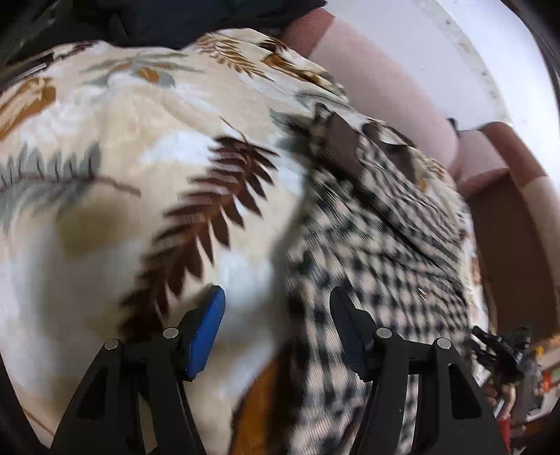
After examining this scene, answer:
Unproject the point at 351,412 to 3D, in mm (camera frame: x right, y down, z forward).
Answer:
(54, 133, 113)

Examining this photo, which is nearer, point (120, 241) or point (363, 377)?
point (363, 377)

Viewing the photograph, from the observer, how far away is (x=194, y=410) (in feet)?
0.265

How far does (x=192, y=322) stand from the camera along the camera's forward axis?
3.24 inches

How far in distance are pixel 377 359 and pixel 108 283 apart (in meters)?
0.131

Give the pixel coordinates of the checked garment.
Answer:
(378, 244)

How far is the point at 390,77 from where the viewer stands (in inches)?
17.06

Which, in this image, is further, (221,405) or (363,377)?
(221,405)

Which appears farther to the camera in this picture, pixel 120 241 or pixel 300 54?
pixel 300 54

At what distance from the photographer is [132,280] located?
0.095 meters

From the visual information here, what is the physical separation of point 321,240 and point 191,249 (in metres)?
0.092

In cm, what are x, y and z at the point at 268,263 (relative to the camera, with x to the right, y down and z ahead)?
(-0.7, 2.0, 15.0)

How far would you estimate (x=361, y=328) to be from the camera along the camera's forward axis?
0.259ft

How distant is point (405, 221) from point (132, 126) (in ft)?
1.010

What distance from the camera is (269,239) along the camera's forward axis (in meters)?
0.160

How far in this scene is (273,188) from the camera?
0.609 feet

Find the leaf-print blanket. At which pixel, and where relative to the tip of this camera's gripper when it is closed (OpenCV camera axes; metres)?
(140, 174), offset (-0.091, -0.074, -0.014)

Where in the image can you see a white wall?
(489, 51)

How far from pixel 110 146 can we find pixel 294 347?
18.1 cm

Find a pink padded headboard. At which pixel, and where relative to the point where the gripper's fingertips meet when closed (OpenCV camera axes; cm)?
(385, 80), offset (30.3, -47.1, 30.8)

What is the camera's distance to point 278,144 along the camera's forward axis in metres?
0.219

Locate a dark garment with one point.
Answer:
[195,17]
